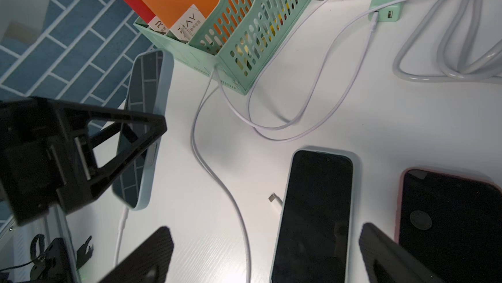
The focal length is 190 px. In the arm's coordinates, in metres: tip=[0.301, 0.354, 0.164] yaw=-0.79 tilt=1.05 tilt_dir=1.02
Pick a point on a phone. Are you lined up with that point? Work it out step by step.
Phone: at (311, 257)
Going straight down, the gripper lands at: (313, 240)
Offset right in the picture ≈ -0.004 m
Offset up in the picture ≈ -0.014 m
Picture right, in the arm's axes = (cos(yaw), sin(yaw)) = (cos(-0.79), sin(-0.79)) = (0.704, -0.710)
Picture up, in the arm's axes = (-sin(yaw), cos(yaw)) = (0.710, 0.704)
Move = offset right × picture right + offset up × picture up = -0.004 × (0.704, -0.710) + (-0.014) × (0.710, 0.704) = (-0.013, -0.007) m
New position = tip + move = (0.301, 0.354) + (-0.013, -0.007) = (0.288, 0.347) m
Length of the move = √((-0.013)² + (-0.007)²) = 0.015 m
Lined up (within 0.02 m)? 0.015 < 0.02, so yes
